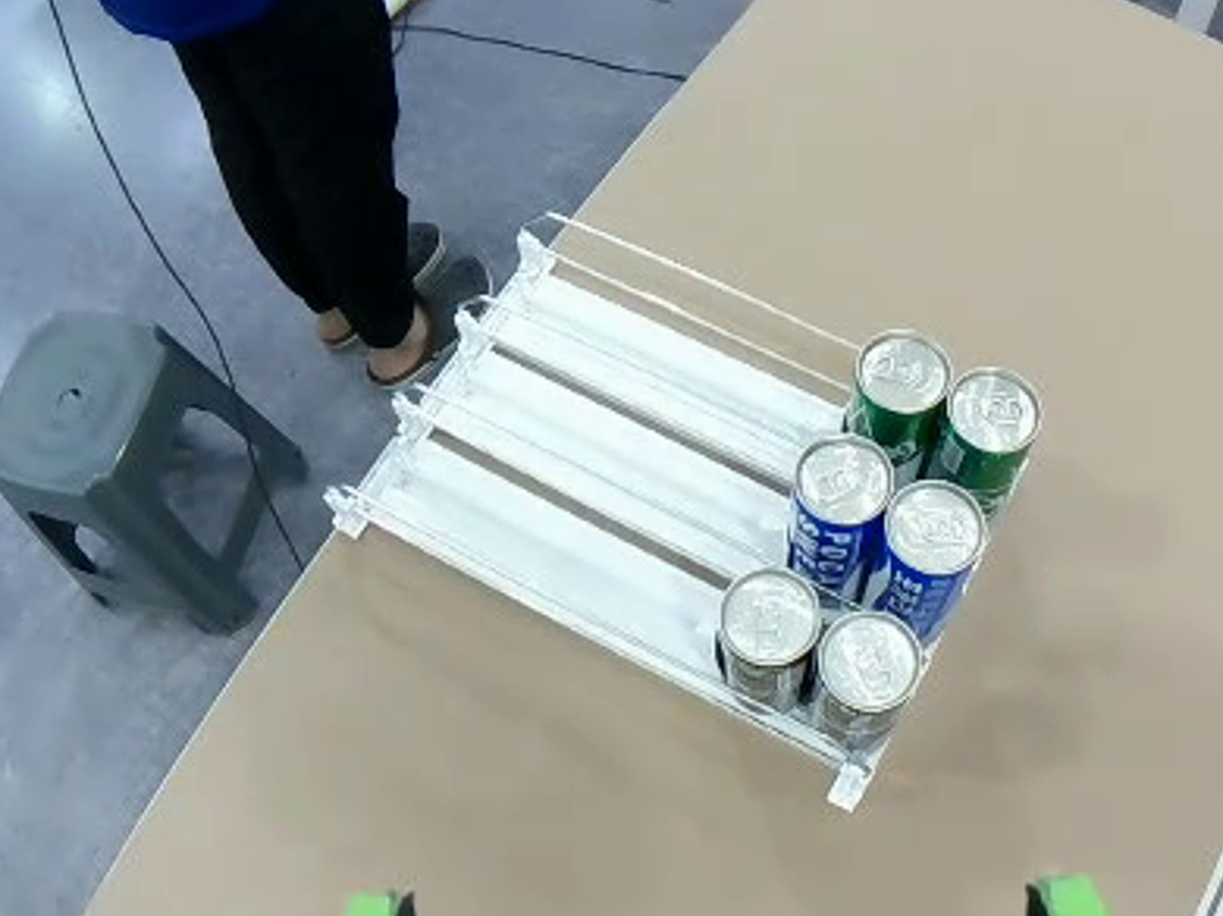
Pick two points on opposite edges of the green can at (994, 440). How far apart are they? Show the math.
Actual size: about 4.8 cm
Edge pixels: (944, 419), (1028, 455)
Size in pixels = sqrt((1028 - 944)^2 + (455 - 419)^2) = 91 px
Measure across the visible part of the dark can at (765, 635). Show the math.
Actual size: about 4.7 cm
Edge pixels: (719, 623), (810, 648)
Size in pixels = sqrt((810 - 719)^2 + (648 - 623)^2) = 94 px
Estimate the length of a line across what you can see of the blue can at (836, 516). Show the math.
Actual size: about 4.2 cm
Edge pixels: (795, 509), (878, 524)
Size in pixels = sqrt((878 - 795)^2 + (524 - 509)^2) = 84 px
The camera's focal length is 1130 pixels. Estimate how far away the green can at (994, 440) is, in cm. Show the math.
Distance = focal length * actual size / size in pixels = 1130 * 4.8 / 91 = 59.6 cm
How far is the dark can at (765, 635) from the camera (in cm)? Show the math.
Distance = focal length * actual size / size in pixels = 1130 * 4.7 / 94 = 56.5 cm
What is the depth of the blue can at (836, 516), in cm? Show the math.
Distance = focal length * actual size / size in pixels = 1130 * 4.2 / 84 = 56.5 cm
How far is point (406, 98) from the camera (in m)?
2.046
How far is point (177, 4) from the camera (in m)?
0.973
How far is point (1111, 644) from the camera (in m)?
0.683
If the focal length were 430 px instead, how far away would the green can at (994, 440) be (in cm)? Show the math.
Distance = focal length * actual size / size in pixels = 430 * 4.8 / 91 = 22.7 cm
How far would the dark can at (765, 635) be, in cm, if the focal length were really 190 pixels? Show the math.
Distance = focal length * actual size / size in pixels = 190 * 4.7 / 94 = 9.5 cm
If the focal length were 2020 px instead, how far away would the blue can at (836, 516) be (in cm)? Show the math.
Distance = focal length * actual size / size in pixels = 2020 * 4.2 / 84 = 101.0 cm
